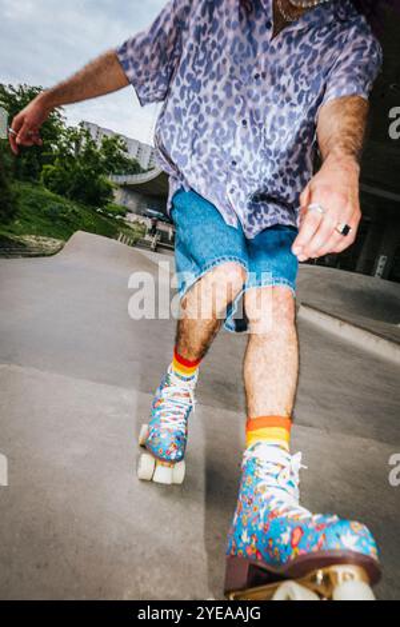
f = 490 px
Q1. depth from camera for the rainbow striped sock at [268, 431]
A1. About 101.9cm

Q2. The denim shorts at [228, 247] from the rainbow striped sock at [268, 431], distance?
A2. About 43.1cm

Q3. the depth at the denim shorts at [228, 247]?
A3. About 115.2cm

